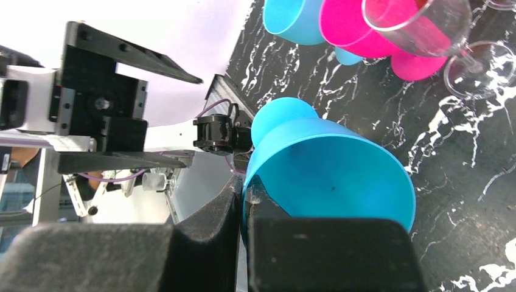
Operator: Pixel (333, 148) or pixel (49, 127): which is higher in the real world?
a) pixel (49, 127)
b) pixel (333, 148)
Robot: a)
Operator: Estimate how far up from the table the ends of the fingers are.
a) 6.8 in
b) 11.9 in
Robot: b)
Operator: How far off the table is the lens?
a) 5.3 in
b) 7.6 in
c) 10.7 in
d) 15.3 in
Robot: d)
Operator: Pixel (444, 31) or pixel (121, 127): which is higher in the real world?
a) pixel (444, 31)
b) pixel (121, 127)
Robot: b)
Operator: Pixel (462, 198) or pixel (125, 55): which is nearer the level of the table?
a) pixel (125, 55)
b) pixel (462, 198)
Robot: b)
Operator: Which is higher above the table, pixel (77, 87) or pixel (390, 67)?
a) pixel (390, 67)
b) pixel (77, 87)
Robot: b)
